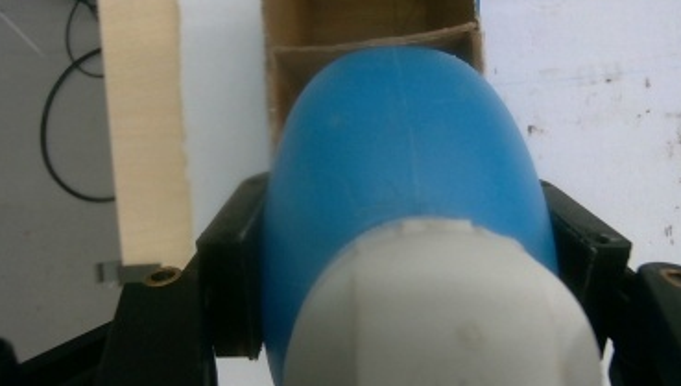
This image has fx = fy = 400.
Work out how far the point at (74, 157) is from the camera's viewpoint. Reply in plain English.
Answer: 113.1 centimetres from the camera.
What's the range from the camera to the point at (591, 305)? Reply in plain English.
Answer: 7.5 centimetres from the camera.
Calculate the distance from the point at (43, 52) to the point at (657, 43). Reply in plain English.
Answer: 138.3 centimetres
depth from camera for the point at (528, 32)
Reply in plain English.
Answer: Maybe 33.0 centimetres.
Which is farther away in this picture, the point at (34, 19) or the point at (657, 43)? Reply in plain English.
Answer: The point at (34, 19).
